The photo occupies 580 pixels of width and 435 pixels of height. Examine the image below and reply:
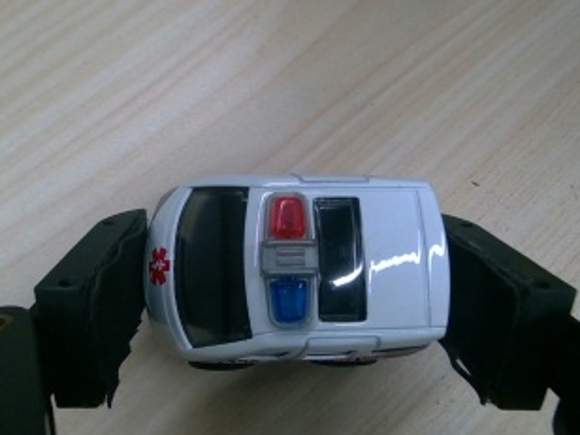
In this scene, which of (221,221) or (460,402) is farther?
(460,402)

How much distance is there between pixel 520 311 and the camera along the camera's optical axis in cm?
6.7

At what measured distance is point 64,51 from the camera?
0.127m

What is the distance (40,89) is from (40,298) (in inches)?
3.62

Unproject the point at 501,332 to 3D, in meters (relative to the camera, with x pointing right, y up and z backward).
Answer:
(0.034, -0.019, -0.070)

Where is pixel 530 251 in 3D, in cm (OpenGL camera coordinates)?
(7.0, -1.0, -12.7)

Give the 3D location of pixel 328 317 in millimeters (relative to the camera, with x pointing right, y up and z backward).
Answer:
(6, -16, -67)

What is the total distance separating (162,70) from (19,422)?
11.2cm

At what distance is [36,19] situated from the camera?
0.129 m

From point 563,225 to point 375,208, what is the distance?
0.291 ft

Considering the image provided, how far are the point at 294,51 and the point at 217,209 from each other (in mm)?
84

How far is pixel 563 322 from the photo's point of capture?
68mm

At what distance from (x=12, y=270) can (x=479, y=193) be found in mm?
139

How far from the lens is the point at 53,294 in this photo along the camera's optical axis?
2.36 inches

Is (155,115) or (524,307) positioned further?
(155,115)

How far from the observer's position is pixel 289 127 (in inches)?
5.07

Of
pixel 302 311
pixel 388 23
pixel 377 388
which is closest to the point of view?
pixel 302 311

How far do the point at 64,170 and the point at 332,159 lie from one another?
0.081 metres

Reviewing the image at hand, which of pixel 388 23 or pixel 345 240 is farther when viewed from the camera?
pixel 388 23

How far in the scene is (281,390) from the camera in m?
0.109

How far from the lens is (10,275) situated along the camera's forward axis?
0.108 meters

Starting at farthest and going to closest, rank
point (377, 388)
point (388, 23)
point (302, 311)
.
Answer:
1. point (388, 23)
2. point (377, 388)
3. point (302, 311)

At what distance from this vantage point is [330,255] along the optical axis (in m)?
0.069
